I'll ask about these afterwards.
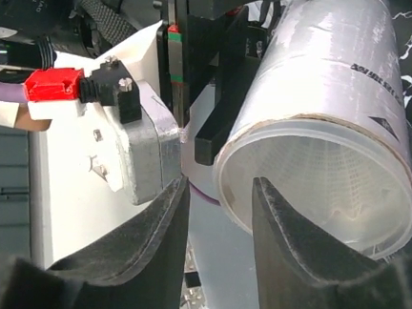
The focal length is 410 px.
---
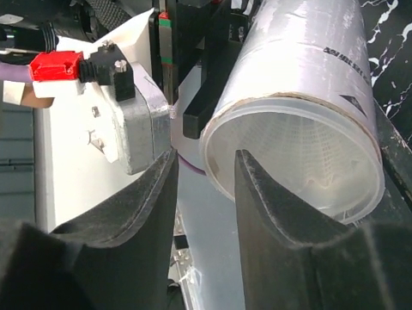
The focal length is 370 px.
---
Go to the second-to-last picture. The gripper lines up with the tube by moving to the right.
